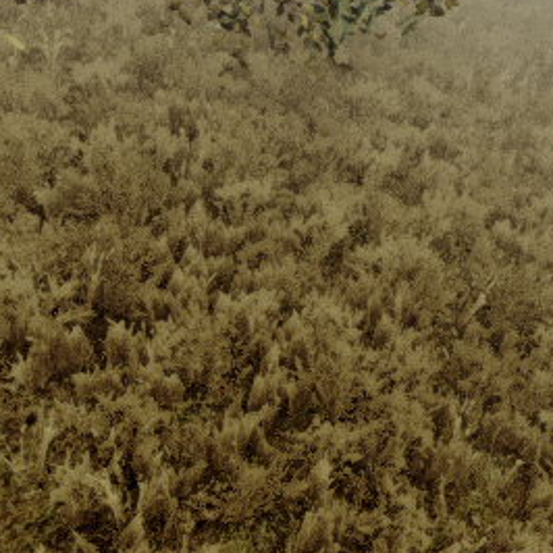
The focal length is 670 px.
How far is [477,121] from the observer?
901 cm

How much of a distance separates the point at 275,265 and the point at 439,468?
2009 mm

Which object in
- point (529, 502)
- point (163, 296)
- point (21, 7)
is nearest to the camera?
point (529, 502)

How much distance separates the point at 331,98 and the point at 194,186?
2867mm

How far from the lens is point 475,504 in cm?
428

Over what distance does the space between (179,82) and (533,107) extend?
462cm

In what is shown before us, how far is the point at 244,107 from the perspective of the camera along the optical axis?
7566 millimetres

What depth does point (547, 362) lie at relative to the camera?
4.99m

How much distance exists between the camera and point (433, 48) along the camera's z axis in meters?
9.52

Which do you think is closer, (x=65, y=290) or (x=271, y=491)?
(x=271, y=491)

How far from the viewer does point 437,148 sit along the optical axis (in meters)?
7.90

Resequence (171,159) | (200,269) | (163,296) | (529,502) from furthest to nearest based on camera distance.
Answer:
(171,159)
(200,269)
(163,296)
(529,502)

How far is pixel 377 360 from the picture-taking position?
16.2 feet

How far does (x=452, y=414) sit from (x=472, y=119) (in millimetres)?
4922

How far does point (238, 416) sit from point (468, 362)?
1.95 meters

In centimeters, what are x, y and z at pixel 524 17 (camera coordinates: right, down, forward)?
(497, -519, 1245)

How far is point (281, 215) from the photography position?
609 cm

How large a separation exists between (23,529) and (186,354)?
1350 mm

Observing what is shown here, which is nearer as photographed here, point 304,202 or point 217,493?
point 217,493

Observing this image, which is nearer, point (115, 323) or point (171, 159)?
point (115, 323)

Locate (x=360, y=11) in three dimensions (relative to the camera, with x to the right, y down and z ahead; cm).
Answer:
(77, -236, 579)

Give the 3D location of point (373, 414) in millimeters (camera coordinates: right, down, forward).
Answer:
(647, 885, 4275)

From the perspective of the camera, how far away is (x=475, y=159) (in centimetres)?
741
